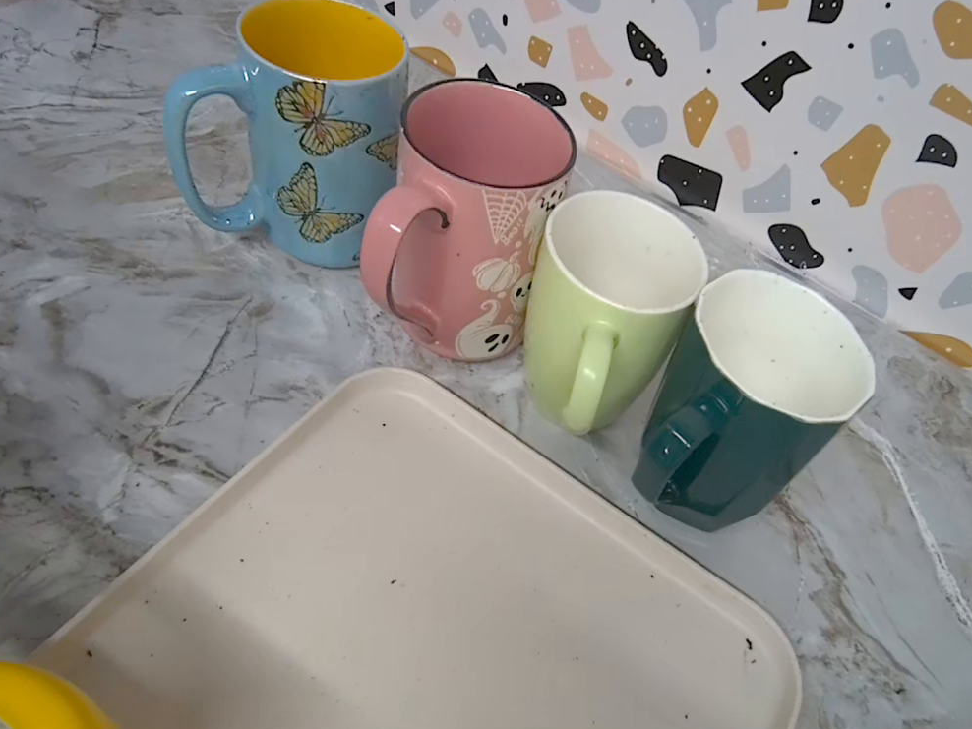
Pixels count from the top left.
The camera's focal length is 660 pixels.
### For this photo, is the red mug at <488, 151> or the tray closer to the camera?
the tray

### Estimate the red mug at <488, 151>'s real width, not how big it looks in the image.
approximately 7.7 centimetres

